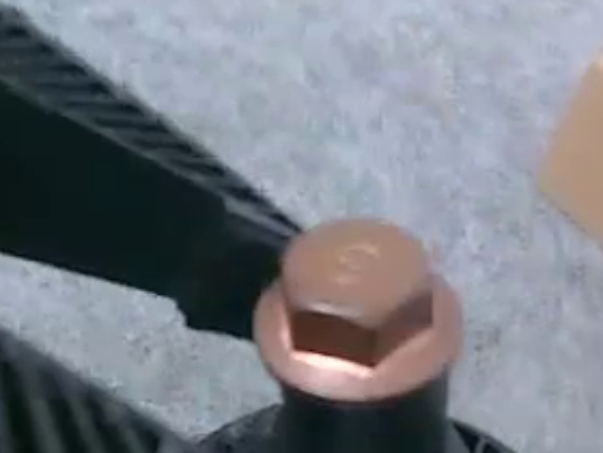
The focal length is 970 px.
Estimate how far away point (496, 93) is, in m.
0.426
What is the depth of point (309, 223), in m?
0.352
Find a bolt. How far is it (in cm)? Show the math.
Location: (358, 277)
Endpoints: (283, 294), (431, 294)
Size in the image = 431 - 283 = 148 px
Physical size ≈ 1.5 cm
Distance from the camera = focal length * physical size / size in the image = 970 * 1.5 / 148 = 9.8 cm
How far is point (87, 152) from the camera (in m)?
0.102
